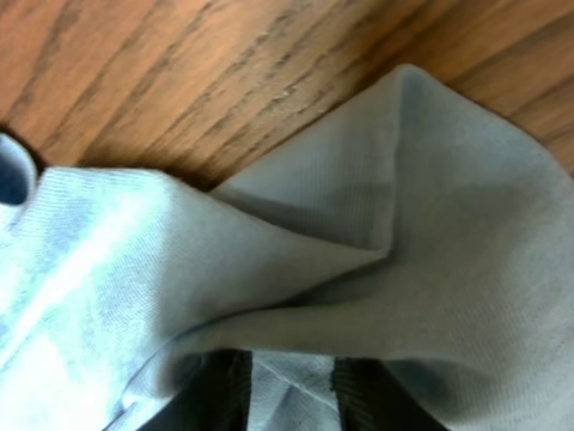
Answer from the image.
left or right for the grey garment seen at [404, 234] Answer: right
